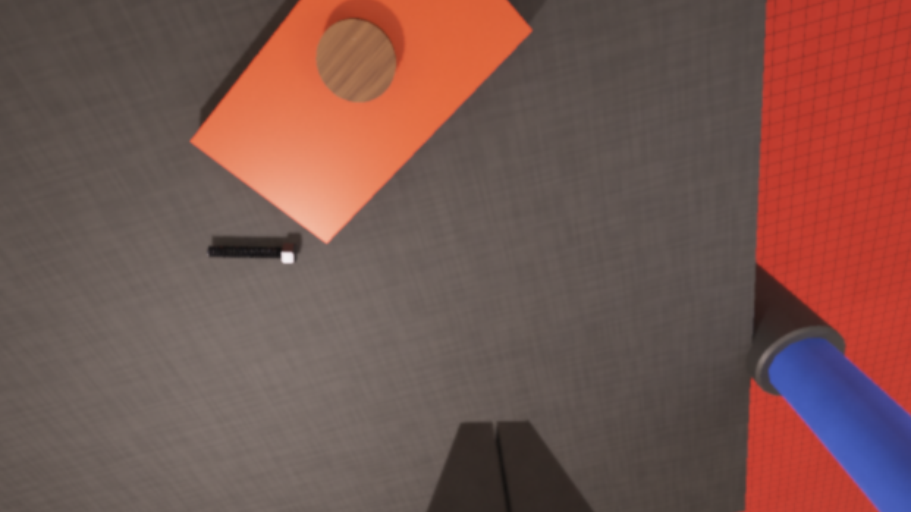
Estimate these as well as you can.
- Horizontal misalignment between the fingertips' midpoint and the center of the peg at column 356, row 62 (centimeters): 6.4 centimetres
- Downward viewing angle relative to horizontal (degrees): 61°
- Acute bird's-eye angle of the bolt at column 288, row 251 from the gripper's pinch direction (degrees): 5°
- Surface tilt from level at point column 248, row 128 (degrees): 0°
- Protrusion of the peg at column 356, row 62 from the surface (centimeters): 1.1 centimetres
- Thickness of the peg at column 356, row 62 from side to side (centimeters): 5.1 centimetres
